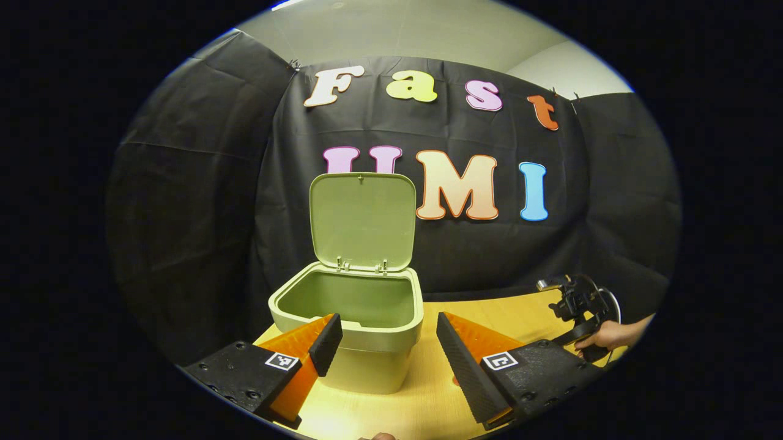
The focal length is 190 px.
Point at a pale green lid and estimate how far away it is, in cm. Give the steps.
Position in the image: (363, 202)
Opposite edges: (311, 220), (415, 223)
Span in pixels = sqrt((415 - 311)**2 + (223 - 220)**2) = 104 px
Physical span ~ 18.3 cm
Distance = focal length * physical span / span in pixels = 190 * 18.3 / 104 = 33.4 cm
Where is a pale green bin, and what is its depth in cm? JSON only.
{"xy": [357, 285], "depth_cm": 34.8}
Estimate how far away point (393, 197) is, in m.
0.309
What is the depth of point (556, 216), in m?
0.645
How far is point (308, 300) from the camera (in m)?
0.294
